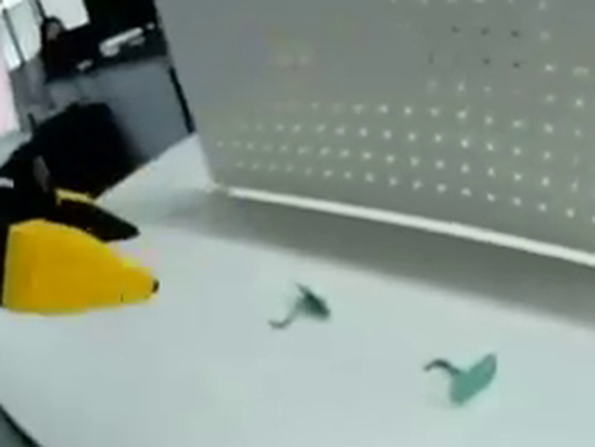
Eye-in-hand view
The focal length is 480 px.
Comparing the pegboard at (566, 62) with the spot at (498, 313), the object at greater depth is the spot at (498, 313).
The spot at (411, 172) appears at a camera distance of 47 cm.
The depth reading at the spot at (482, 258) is 43 cm.
